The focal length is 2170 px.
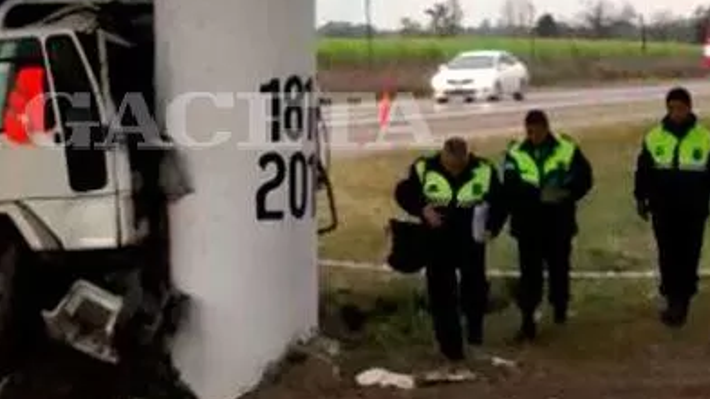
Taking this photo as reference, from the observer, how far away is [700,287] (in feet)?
65.1

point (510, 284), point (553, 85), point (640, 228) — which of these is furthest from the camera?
point (553, 85)

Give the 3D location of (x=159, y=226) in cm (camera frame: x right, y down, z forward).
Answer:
(-142, 20, 1577)

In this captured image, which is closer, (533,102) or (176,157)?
(176,157)

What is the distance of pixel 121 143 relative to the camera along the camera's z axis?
594 inches

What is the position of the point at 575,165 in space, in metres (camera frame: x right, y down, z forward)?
(1.62, -0.26, 16.27)

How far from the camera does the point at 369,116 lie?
46.6 meters

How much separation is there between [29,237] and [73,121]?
0.87 meters

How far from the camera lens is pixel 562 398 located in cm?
1386

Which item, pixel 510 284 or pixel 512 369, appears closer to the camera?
pixel 512 369

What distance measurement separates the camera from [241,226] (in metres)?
15.8

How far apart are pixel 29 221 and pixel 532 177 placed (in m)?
3.92

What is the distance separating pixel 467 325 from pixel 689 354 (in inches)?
65.7

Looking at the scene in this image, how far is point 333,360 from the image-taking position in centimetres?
1585

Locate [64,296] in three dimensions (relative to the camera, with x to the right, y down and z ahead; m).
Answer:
(-1.97, 0.67, 14.69)

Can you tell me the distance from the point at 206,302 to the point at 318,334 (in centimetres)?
133

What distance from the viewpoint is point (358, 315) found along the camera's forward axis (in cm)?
1825

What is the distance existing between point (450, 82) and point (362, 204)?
26112mm

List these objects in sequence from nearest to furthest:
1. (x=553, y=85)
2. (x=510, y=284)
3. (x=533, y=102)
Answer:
(x=510, y=284) < (x=533, y=102) < (x=553, y=85)

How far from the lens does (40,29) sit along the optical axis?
585 inches

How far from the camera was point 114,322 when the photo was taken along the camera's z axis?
14685 mm

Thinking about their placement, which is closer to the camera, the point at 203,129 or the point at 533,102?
the point at 203,129

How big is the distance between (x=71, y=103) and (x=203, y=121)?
1222mm
